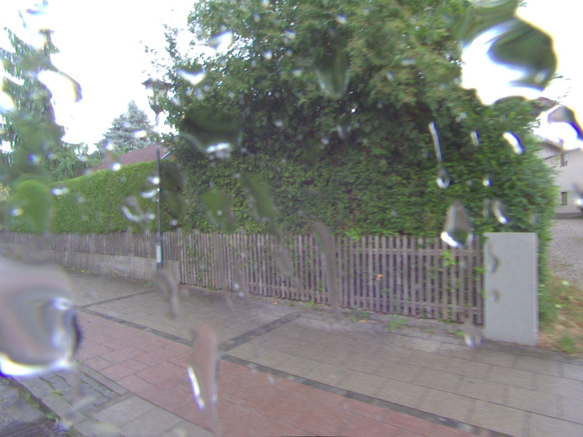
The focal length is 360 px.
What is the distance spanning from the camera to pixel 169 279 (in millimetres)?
7621

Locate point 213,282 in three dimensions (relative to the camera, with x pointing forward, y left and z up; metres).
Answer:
(6.75, 1.46, -1.15)

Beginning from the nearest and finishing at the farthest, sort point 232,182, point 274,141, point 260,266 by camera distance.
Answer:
1. point 274,141
2. point 260,266
3. point 232,182

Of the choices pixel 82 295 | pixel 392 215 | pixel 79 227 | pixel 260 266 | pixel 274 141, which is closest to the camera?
pixel 392 215

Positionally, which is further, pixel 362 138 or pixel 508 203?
pixel 362 138

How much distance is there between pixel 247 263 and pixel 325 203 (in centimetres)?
184

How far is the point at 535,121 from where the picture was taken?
13.5ft

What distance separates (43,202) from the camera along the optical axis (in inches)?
502

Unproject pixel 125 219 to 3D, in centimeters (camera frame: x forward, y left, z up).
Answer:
(872, 394, -3)

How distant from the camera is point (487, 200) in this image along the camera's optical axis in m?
3.96

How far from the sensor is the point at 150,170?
7929 millimetres

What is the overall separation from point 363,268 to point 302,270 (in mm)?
1005

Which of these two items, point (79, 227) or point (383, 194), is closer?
point (383, 194)

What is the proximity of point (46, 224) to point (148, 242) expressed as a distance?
6569 mm

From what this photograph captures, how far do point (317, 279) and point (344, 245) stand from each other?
0.71 meters

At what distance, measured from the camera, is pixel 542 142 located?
3.71 meters

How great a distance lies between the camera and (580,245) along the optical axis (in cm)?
1052

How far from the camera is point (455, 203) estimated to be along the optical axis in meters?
4.16

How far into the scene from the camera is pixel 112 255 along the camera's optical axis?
9.30 metres

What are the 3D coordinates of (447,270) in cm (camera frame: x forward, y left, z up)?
(416, -186, -59)

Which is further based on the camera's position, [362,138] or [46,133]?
[46,133]

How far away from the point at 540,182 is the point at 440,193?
1047mm

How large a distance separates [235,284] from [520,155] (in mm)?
4708
